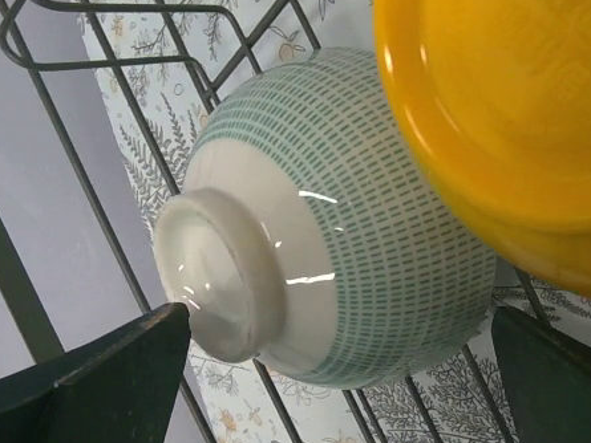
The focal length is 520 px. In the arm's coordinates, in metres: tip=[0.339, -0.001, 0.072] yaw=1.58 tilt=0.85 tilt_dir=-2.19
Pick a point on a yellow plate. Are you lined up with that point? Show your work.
Yellow plate: pixel (582, 78)
Spot straight below the gripper: (340, 315)
Gap right in the image ≈ 0.068 m
Gap up in the image ≈ 0.071 m
Image right, in the arm's axes = (cos(yaw), sin(yaw)) = (cos(1.58), sin(1.58)) = (-0.009, 1.000)
Image up, in the arm's axes = (-sin(yaw), cos(yaw)) = (-1.000, -0.009)
Move = gap right × image right + gap up × image up = 0.068 × (-0.009, 1.000) + 0.071 × (-1.000, -0.009) = (-0.072, 0.067) m
Target = tip + move = (0.339, -0.001) + (-0.072, 0.067) = (0.267, 0.066) m
Length of the move = √((-0.072)² + 0.067²) = 0.098 m
Lined up (within 0.02 m)? 0.098 ≥ 0.02, so no
